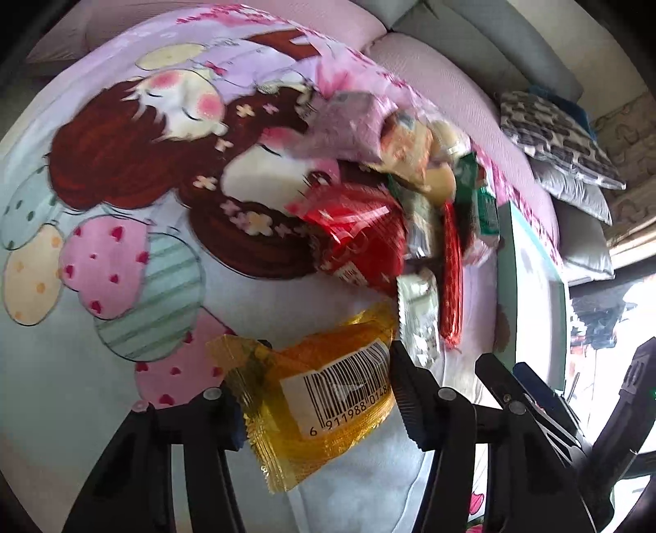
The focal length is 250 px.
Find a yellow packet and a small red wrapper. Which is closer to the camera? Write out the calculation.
Yellow packet: pixel (310, 398), depth ≈ 8.1 cm
Small red wrapper: pixel (361, 243), depth ≈ 12.8 cm
Comparison: 8.1 < 12.8
Answer: yellow packet
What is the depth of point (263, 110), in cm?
16.1
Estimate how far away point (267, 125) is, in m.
0.161
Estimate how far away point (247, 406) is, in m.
0.079
